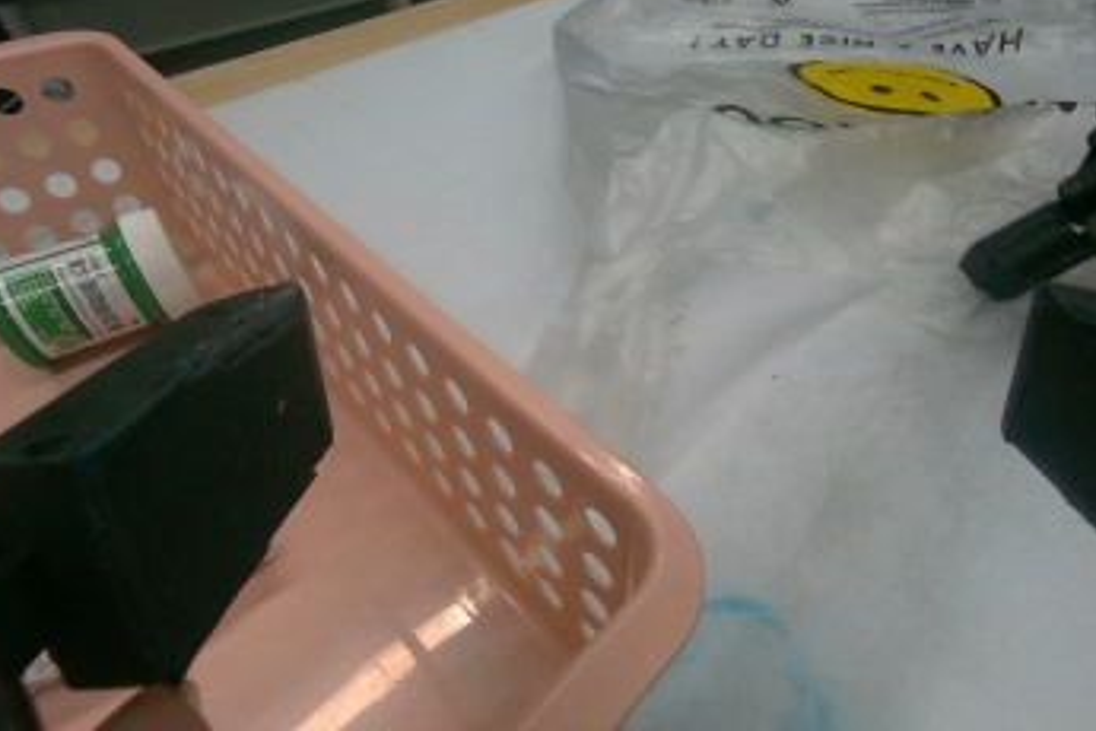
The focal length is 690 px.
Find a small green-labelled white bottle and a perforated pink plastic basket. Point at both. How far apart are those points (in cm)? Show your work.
Small green-labelled white bottle: at (77, 287), depth ~ 22.3 cm
Perforated pink plastic basket: at (484, 446), depth ~ 15.2 cm
Difference in the image plane ~ 15.4 cm
Depth difference = 22.3 - 15.2 = 7.1 cm
Distance = sqrt(difference in the image plane**2 + depth difference**2) = sqrt(15.4**2 + 7.1**2) = 17.0 cm
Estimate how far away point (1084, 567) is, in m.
0.202
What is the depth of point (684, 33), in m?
0.421
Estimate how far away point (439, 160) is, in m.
0.343
